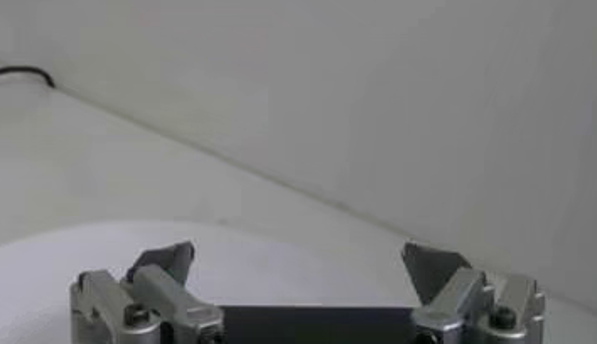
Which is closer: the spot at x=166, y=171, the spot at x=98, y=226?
The spot at x=98, y=226.
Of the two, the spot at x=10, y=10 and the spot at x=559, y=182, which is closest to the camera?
The spot at x=559, y=182.
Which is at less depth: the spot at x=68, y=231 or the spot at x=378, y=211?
The spot at x=68, y=231.
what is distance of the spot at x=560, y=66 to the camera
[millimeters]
Approximately 469 mm.
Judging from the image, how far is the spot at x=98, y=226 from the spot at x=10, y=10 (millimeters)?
Approximately 414 mm.
